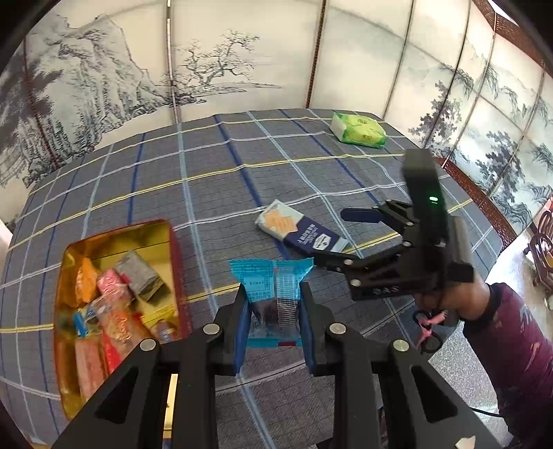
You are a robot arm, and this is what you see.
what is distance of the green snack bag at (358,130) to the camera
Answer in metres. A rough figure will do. 0.46 metres
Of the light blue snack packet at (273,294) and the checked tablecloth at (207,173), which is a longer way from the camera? the checked tablecloth
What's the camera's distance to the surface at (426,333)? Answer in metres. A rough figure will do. 0.20 metres
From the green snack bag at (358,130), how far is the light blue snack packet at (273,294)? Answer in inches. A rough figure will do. 20 inches
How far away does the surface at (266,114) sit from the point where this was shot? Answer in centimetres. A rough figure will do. 56 centimetres
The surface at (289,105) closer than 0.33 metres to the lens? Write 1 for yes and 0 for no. 0
